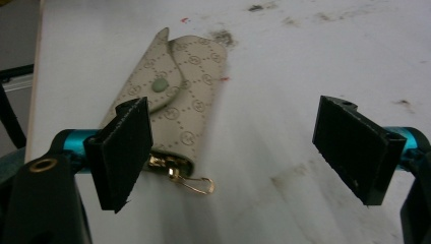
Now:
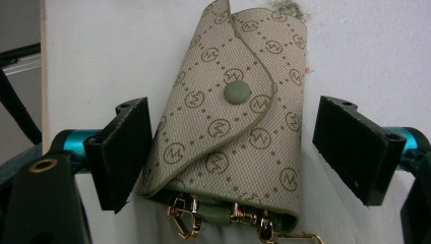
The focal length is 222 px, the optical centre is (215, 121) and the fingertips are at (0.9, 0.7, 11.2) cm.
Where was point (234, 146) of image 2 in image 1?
[153, 117]
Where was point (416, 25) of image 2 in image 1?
[309, 51]
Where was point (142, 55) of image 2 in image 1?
[112, 67]
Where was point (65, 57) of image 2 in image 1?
[53, 68]
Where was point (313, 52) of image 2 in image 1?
[234, 66]
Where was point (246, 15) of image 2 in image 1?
[181, 40]
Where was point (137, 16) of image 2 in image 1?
[112, 39]
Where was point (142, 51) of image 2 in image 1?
[112, 64]
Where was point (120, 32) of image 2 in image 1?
[97, 50]
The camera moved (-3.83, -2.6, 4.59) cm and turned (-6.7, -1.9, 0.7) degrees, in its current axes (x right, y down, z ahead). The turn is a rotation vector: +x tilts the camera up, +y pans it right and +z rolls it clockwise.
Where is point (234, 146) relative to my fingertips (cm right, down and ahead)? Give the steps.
In image 1: (153, 117)
Lens distortion: small
Without the rotation = (153, 117) rotated by (6.7, 1.9, -0.7) degrees = (160, 92)
Disparity in x = 160 - 234 = -74 px
Pixels from centre = 160 - 215 = -55 px
Depth = (focal length * move right - pixels from centre * move ahead) / disparity = (222 * (-3.83) - (-55) * 4.59) / (-74) = (-850.26 - (-252.45)) / (-74) = -597.81 / (-74) = 8.1 cm
Right of the camera = (x - centre x) * depth / focal length = (234 - 215) * 8.1 / 222 = 0.7 cm
Down from the camera = (y - centre y) * depth / focal length = (146 - 121) * 8.1 / 222 = 0.9 cm
From the fingertips = (right, down, depth) - fingertips = (0.7, 0.9, 8.1) - (0.9, 0.7, 11.2) = (-0.2, 0.2, -3.1) cm
Between the fingers? maybe
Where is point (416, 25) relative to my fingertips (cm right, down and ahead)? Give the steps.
In image 1: (309, 51)
Lens distortion: small
Without the rotation = (309, 51) rotated by (6.7, 1.9, -0.7) degrees = (321, 19)
Disparity in x = 321 - 416 = -95 px
Pixels from centre = 321 - 215 = 106 px
Depth = (focal length * move right - pixels from centre * move ahead) / disparity = (222 * (-3.83) - 106 * 4.59) / (-95) = (-850.26 - 486.54) / (-95) = -1336.8 / (-95) = 14.1 cm
Right of the camera = (x - centre x) * depth / focal length = (416 - 215) * 14.1 / 222 = 12.8 cm
Down from the camera = (y - centre y) * depth / focal length = (25 - 121) * 14.1 / 222 = -6.1 cm
From the fingertips = (right, down, depth) - fingertips = (12.8, -6.1, 14.1) - (0.9, 0.7, 11.2) = (11.9, -6.8, 2.9) cm
Between the fingers? no
